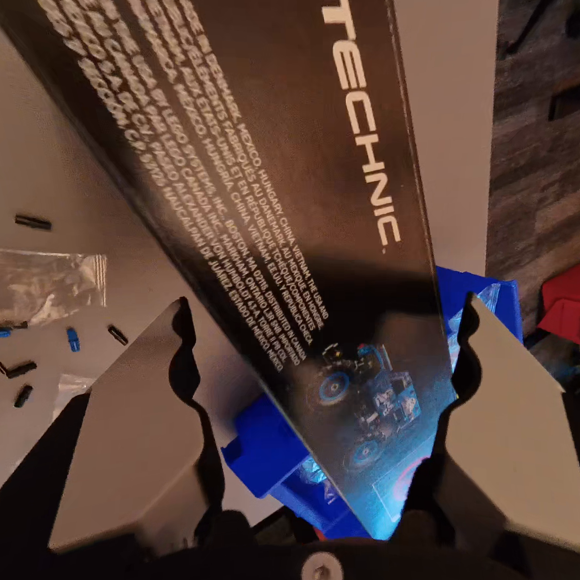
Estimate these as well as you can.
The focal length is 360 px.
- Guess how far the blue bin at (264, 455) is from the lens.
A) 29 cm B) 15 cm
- A) 29 cm
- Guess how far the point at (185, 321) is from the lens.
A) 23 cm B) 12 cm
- B) 12 cm
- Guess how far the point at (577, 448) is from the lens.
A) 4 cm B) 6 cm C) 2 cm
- B) 6 cm
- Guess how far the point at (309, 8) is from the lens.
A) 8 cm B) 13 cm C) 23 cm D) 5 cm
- A) 8 cm
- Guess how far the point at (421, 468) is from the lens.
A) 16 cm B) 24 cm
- A) 16 cm
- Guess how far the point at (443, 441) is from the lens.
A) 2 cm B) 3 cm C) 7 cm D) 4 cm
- C) 7 cm
